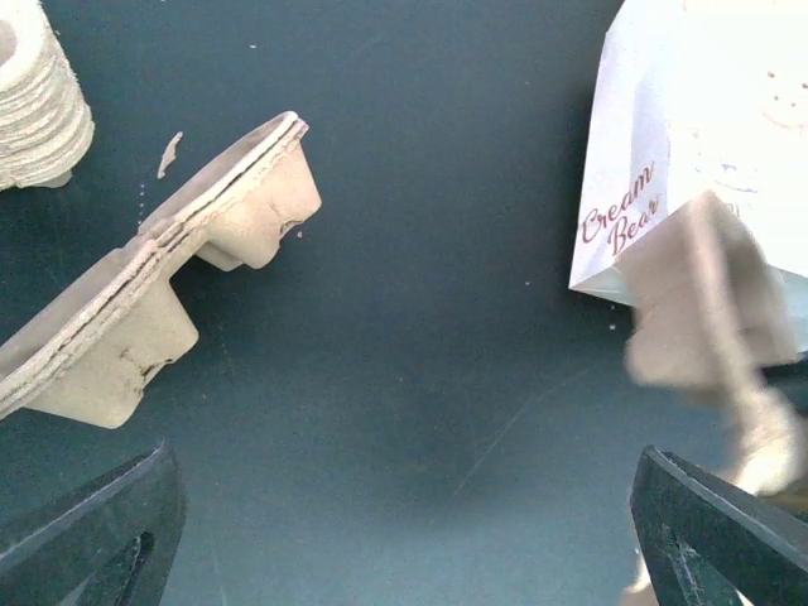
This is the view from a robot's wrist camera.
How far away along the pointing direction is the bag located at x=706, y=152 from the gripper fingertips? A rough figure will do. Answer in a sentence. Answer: The remaining forward travel before the fingers are even with the bag located at x=706, y=152 is 25cm.
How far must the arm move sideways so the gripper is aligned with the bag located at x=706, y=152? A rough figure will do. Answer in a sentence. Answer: Relative to the jaws, the side-to-side position of the bag located at x=706, y=152 is 18cm right.
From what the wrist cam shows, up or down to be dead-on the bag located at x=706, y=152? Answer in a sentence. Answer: In the wrist camera image, pointing straight at the bag located at x=706, y=152 requires the gripper to move up.
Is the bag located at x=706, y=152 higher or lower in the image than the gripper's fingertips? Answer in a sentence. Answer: In the image, the bag located at x=706, y=152 appears higher than the gripper's fingertips.
